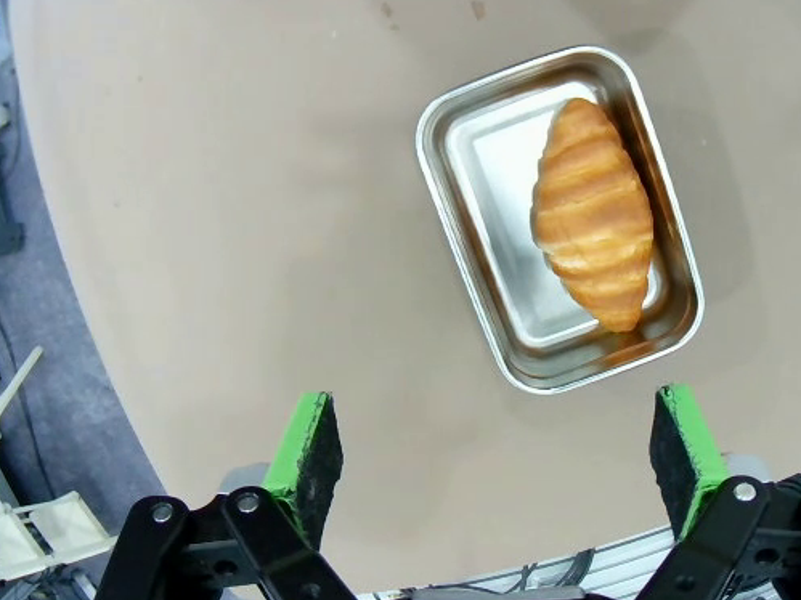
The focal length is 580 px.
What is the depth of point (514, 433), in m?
0.401
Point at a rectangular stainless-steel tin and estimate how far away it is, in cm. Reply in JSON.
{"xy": [482, 135], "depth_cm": 36.4}
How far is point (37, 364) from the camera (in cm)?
130.7
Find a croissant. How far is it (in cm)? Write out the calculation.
Position in the image: (593, 210)
Endpoints: (592, 105), (592, 315)
Apparent size = 315 − 105 = 210 px
Physical size ≈ 12.7 cm
Distance = focal length × physical size ÷ apparent size = 580 × 12.7 ÷ 210 = 35.1 cm
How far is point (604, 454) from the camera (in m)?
0.401
